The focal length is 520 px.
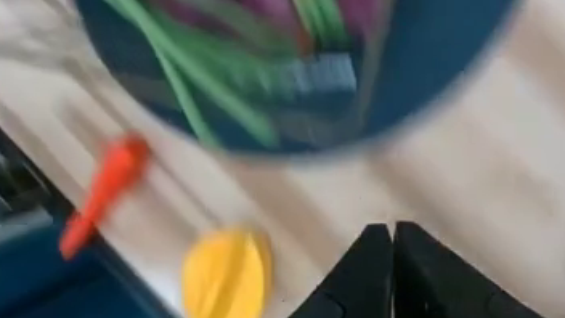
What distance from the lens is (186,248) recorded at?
1.589 ft

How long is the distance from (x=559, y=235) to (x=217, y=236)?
10.20 inches

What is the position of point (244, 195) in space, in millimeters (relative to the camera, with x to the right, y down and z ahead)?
(-30, 31, 448)

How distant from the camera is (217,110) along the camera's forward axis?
439 mm

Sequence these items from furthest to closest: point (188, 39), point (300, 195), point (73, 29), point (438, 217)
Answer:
point (73, 29), point (300, 195), point (438, 217), point (188, 39)

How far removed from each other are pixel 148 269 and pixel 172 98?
16.7 cm

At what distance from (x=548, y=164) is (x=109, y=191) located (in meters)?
0.35

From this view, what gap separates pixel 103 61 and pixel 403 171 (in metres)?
0.28

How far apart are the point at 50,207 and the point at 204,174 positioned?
6.11 inches

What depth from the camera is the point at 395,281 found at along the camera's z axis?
0.286ft

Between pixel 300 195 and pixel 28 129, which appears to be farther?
pixel 28 129

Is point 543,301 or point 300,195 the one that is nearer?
point 543,301

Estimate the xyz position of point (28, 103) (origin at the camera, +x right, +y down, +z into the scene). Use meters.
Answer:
(-0.240, -0.053, 0.524)

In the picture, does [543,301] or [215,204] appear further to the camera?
[215,204]

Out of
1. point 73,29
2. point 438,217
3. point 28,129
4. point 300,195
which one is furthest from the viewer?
point 28,129

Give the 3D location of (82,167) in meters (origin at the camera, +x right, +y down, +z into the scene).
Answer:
(-0.186, 0.008, 0.514)

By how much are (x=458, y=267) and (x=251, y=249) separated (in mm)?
346

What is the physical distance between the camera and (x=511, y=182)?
358mm

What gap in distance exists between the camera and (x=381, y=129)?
38.7 cm

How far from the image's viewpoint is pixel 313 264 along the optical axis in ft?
1.43

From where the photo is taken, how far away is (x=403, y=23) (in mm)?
365

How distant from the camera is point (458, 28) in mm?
350

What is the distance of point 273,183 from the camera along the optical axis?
43.4cm
